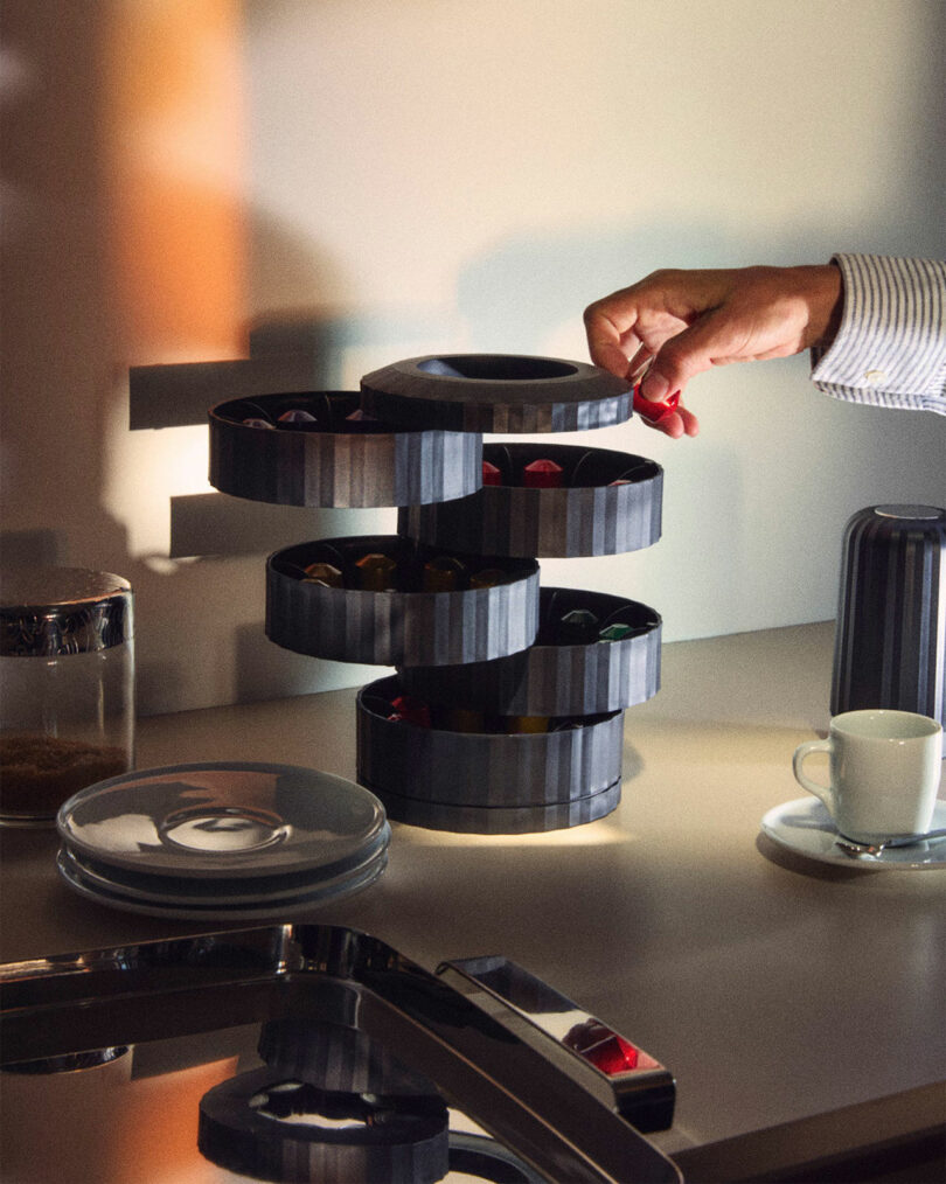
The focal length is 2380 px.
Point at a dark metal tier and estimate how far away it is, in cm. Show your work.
Location: (496, 395)
Edges: (361, 390), (631, 397)
Apparent size = sqrt((631 - 361)**2 + (397 - 390)**2) = 270 px
True size ~ 14.4 cm
Depth = focal length * true size / apparent size = 2380 * 14.4 / 270 = 126.9 cm
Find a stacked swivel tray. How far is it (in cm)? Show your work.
Location: (461, 578)
Edges: (376, 371), (562, 827)
Apparent size = sqrt((562 - 376)**2 + (827 - 371)**2) = 492 px
True size ~ 27.2 cm
Depth = focal length * true size / apparent size = 2380 * 27.2 / 492 = 131.6 cm
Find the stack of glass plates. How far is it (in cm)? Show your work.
Location: (222, 841)
Edges: (63, 843), (390, 836)
Apparent size = sqrt((390 - 63)**2 + (843 - 836)**2) = 327 px
True size ~ 16.8 cm
Depth = focal length * true size / apparent size = 2380 * 16.8 / 327 = 122.3 cm
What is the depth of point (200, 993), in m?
1.147
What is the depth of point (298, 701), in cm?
154.9
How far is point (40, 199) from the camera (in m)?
1.388
